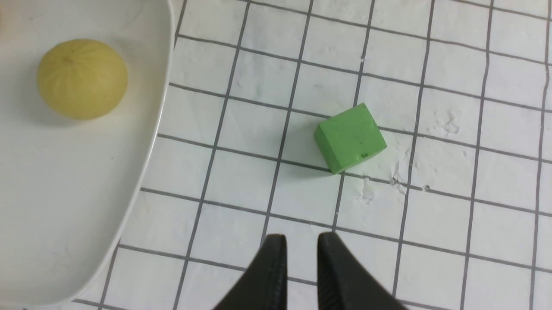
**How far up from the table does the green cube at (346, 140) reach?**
3.7 centimetres

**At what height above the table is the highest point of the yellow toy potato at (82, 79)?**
4.4 centimetres

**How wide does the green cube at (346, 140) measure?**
4.2 centimetres

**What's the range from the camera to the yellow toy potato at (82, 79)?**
24.9 centimetres

